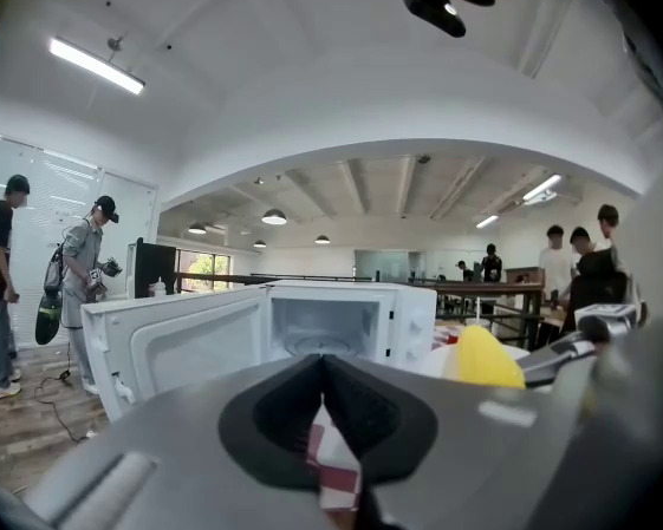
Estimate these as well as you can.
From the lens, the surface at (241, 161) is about one hundred sixty-one centimetres away.
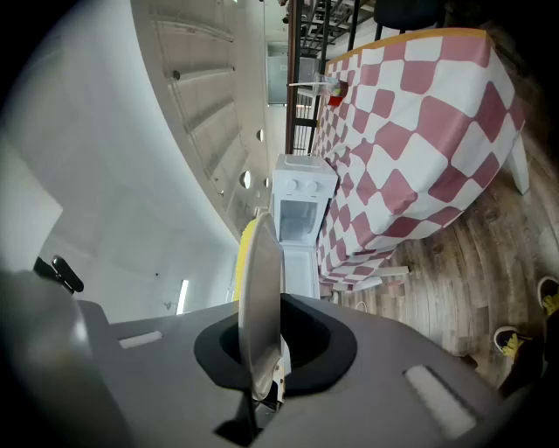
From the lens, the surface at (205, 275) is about three hundred thirteen centimetres away.
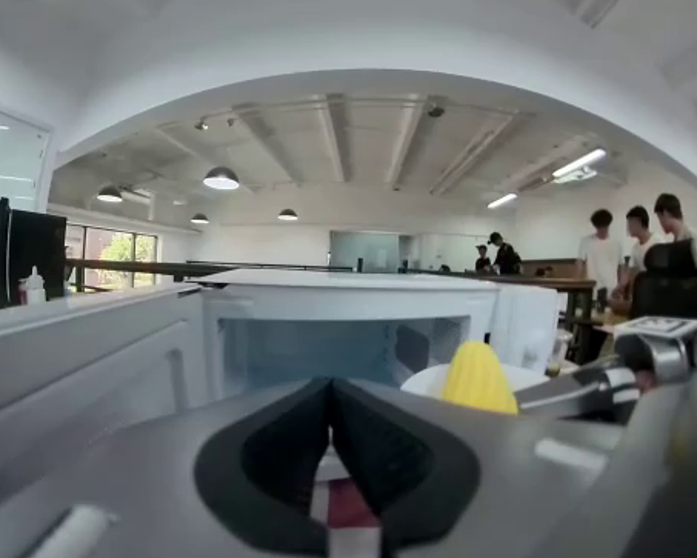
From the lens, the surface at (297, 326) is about forty-six centimetres away.
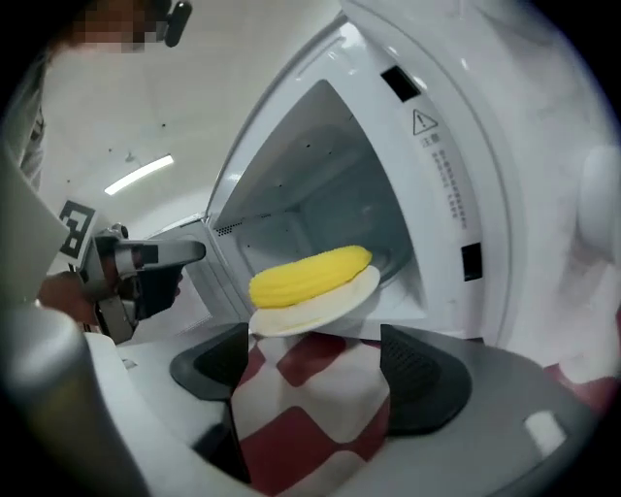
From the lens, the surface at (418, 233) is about seven centimetres away.
